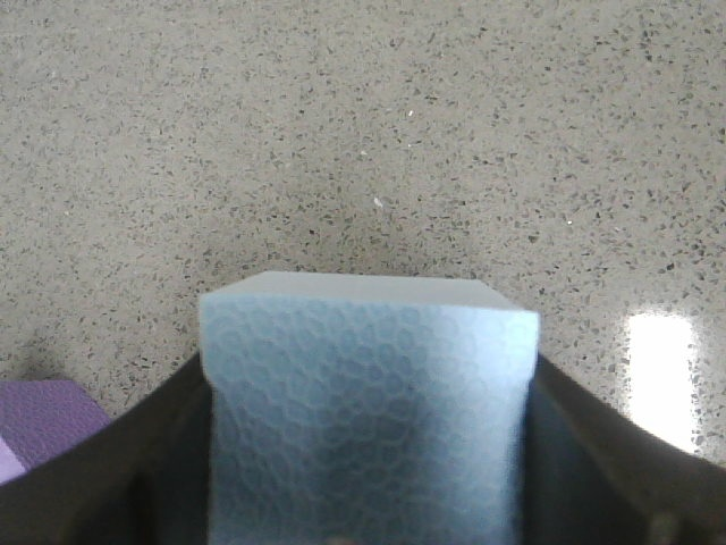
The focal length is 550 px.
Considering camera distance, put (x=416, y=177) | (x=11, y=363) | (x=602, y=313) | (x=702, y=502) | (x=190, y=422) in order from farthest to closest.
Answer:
(x=11, y=363), (x=416, y=177), (x=602, y=313), (x=190, y=422), (x=702, y=502)

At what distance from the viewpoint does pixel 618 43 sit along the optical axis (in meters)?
0.236

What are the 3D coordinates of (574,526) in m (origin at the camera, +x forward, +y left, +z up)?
(0.079, -0.030, -0.039)

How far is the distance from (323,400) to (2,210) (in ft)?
0.861

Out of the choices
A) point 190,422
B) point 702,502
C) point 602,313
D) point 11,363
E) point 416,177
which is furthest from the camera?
point 11,363

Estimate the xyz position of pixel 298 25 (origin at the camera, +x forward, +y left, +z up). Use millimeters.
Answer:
(272, 32, 108)

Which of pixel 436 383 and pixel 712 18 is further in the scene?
pixel 712 18

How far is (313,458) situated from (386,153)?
0.561 ft

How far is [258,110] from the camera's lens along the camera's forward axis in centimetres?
26.6

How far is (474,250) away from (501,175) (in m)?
0.034

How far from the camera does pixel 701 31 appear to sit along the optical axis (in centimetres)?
22.9

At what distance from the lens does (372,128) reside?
0.251m

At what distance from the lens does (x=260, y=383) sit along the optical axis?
0.096 m

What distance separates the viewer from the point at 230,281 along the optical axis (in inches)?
9.79

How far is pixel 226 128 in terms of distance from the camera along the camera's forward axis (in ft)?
0.877

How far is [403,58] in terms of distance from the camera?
0.256 metres

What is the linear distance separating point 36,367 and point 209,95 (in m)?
0.151

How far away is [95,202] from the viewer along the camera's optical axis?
0.897 ft

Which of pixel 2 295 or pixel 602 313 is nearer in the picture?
pixel 602 313

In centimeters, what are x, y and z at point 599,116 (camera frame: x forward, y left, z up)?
(23.0, -9.7, 5.4)

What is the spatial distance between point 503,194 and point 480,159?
18 millimetres

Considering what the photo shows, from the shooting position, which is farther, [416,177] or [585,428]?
[416,177]

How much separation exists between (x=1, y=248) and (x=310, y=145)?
0.164 meters
